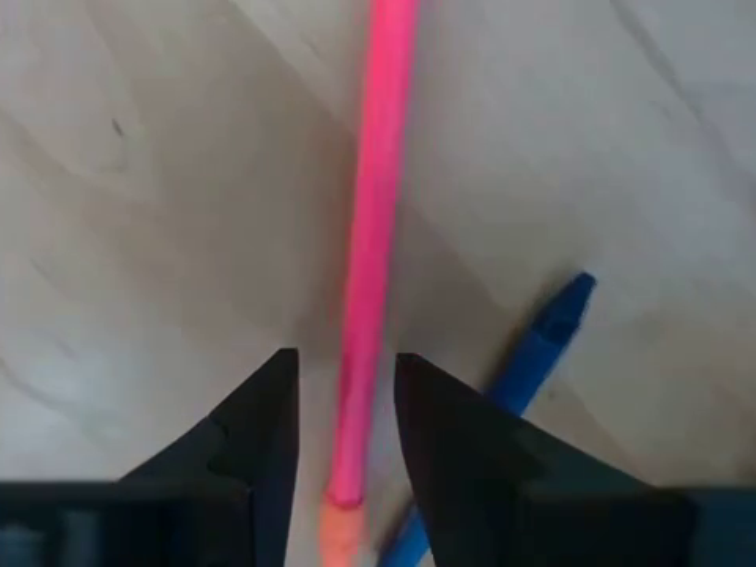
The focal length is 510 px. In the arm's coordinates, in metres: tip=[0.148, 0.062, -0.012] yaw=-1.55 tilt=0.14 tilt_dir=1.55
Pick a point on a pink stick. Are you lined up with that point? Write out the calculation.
Pink stick: pixel (366, 237)
Where the gripper would land: (356, 366)
Gap right in the image ≈ 0.002 m
Gap up in the image ≈ 0.028 m
Image right, in the arm's axes = (cos(yaw), sin(yaw)) = (cos(-1.55), sin(-1.55)) = (0.021, -1.000)
Image up, in the arm's axes = (-sin(yaw), cos(yaw)) = (1.000, 0.021)
Move = gap right × image right + gap up × image up = 0.002 × (0.021, -1.000) + 0.028 × (1.000, 0.021) = (0.028, -0.001) m
New position = tip + move = (0.148, 0.062) + (0.028, -0.001) = (0.176, 0.061) m
Length of the move = √(0.028² + (-0.001)²) = 0.028 m
Lined up (within 0.02 m)? 0.028 ≥ 0.02, so no
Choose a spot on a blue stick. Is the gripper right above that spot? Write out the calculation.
Blue stick: pixel (544, 340)
Where the gripper would land: (356, 366)
Gap right in the image ≈ 0.038 m
Gap up in the image ≈ 0.007 m
Image right, in the arm's axes = (cos(yaw), sin(yaw)) = (cos(-1.55), sin(-1.55)) = (0.021, -1.000)
Image up, in the arm's axes = (-sin(yaw), cos(yaw)) = (1.000, 0.021)
Move = gap right × image right + gap up × image up = 0.038 × (0.021, -1.000) + 0.007 × (1.000, 0.021) = (0.008, -0.038) m
New position = tip + move = (0.148, 0.062) + (0.008, -0.038) = (0.156, 0.024) m
Length of the move = √(0.008² + (-0.038)²) = 0.039 m
Lined up (within 0.02 m)? 0.039 ≥ 0.02, so no
